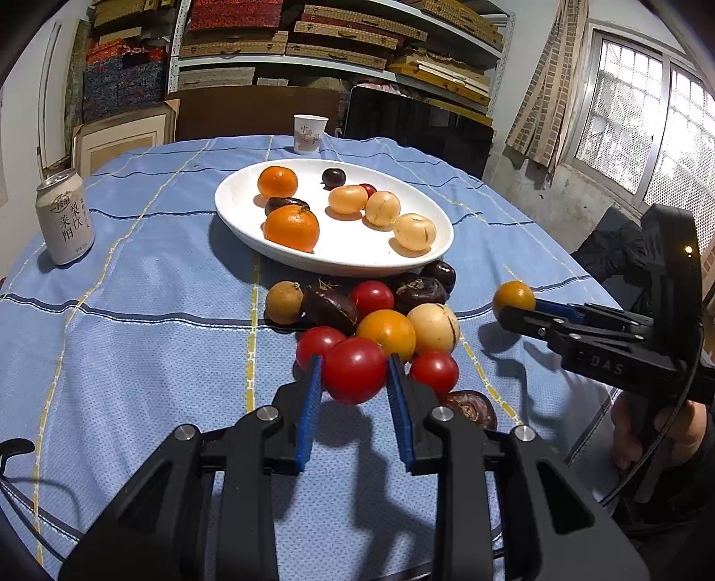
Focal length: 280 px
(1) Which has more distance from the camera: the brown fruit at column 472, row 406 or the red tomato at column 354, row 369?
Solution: brown fruit
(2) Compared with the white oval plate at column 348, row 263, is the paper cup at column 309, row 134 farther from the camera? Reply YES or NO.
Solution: YES.
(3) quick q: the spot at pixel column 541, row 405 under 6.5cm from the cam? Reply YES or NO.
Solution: NO.
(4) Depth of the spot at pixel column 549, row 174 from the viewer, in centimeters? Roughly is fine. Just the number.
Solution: 119
